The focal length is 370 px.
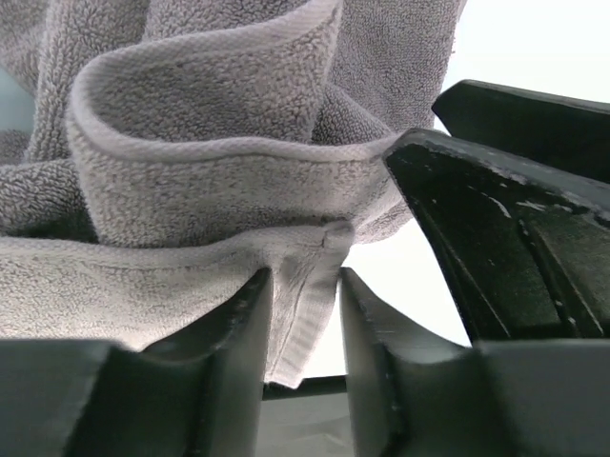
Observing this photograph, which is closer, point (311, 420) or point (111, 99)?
point (111, 99)

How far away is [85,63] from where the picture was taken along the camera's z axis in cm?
10.9

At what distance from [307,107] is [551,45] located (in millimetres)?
219

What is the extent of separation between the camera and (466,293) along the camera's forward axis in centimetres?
9.4

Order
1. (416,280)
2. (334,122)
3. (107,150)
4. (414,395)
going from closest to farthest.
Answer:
(414,395) → (107,150) → (334,122) → (416,280)

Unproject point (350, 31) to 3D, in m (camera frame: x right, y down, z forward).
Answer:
(0.020, -0.094, 0.176)

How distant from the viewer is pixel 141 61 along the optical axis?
91 millimetres

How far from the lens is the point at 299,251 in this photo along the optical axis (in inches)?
5.14

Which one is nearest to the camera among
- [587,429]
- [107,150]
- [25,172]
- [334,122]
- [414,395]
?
[587,429]

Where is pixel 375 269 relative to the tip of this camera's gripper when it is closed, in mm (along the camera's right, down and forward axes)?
(53, 14, 136)

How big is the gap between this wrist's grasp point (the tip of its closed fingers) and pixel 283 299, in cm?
1.3

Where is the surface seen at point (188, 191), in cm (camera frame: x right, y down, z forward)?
(-3.1, -1.0, 9.7)

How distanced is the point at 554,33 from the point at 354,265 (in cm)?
19.7

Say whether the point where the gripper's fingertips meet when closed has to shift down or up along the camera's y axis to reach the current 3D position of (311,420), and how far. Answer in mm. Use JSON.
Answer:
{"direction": "down", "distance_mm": 164}

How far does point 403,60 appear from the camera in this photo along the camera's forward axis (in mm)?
187

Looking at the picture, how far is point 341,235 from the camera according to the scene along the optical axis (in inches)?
5.04

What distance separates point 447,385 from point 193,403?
36 millimetres

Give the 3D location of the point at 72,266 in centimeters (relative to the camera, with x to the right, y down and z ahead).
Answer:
(-6.8, 1.1, 10.8)

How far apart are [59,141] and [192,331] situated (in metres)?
0.08

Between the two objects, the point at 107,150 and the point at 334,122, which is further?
the point at 334,122

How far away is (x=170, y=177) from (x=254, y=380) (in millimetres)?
58

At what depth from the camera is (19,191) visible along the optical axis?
0.343 feet

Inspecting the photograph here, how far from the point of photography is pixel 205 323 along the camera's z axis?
0.09 m

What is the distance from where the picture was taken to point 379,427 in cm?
6.8

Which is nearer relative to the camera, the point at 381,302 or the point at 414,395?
the point at 414,395

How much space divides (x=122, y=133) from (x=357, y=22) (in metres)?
0.13

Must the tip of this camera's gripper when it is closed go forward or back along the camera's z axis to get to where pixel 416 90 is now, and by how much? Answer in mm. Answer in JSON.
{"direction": "forward", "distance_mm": 42}
